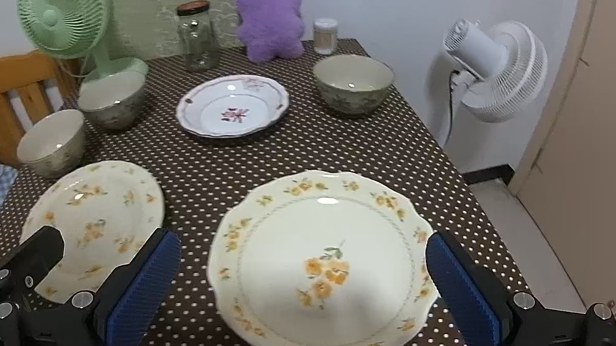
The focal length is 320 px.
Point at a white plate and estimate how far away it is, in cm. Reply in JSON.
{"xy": [237, 105], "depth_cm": 51.5}
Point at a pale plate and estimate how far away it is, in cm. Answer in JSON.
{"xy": [318, 273], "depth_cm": 28.4}
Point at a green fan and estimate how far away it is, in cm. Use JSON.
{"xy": [65, 3], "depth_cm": 39.6}
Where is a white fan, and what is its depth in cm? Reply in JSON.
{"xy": [504, 61], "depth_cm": 66.0}
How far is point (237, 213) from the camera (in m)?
0.312
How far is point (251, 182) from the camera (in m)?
0.389
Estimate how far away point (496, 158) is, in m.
1.251
